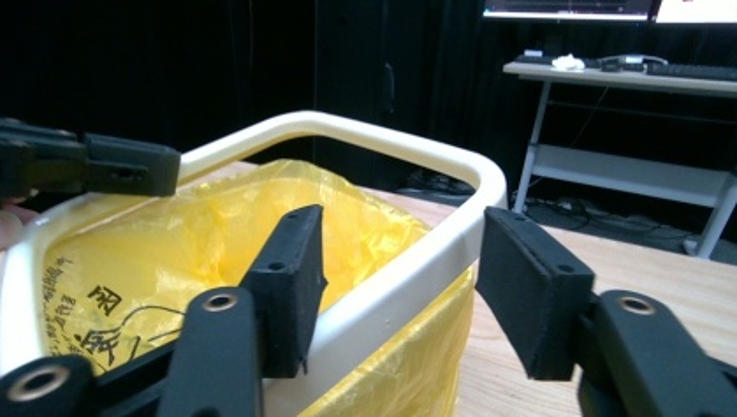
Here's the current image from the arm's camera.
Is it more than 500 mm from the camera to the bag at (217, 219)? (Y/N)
N

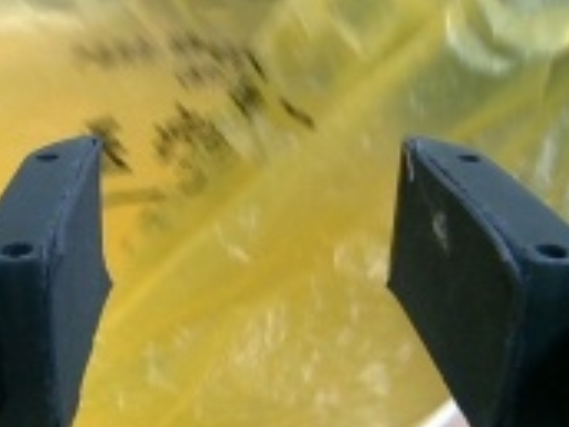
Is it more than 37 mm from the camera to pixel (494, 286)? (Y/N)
Y

